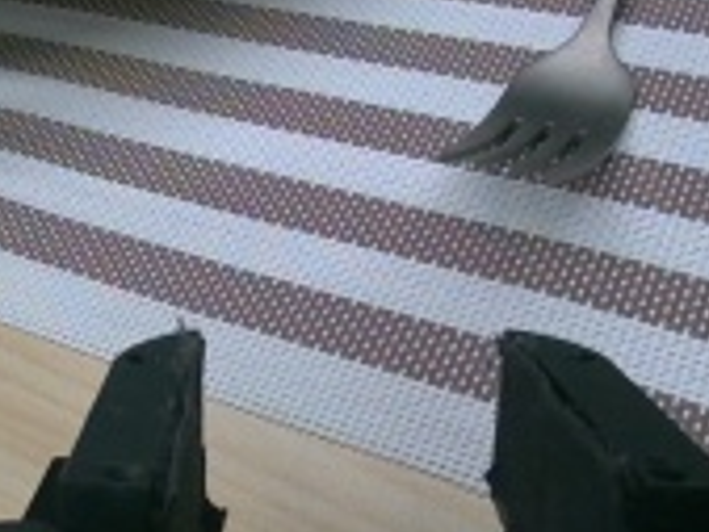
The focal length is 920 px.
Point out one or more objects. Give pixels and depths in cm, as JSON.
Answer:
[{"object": "fork", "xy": [581, 48], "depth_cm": 18.5}]

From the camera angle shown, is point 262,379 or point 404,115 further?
point 404,115

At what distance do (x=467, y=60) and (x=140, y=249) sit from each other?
7.6cm

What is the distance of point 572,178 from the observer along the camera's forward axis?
0.547ft

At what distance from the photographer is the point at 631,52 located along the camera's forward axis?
186 millimetres

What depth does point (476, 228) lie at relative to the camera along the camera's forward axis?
165 millimetres

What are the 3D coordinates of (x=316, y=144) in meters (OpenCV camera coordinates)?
(-0.008, -0.024, 0.182)

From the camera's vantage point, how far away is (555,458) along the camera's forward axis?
8.2cm

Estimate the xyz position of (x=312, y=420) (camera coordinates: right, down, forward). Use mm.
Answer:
(-7, 25, 146)

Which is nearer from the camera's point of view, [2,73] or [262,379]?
[262,379]

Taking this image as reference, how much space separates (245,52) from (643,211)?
9.2cm

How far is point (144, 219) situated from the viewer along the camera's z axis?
6.97 inches

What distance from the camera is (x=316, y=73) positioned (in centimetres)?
19.5

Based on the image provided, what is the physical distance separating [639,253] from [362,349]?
0.049m

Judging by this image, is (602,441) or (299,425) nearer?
(602,441)

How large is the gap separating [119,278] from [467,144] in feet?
0.228

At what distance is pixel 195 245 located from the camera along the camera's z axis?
17.1 cm

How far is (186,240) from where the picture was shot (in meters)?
0.172
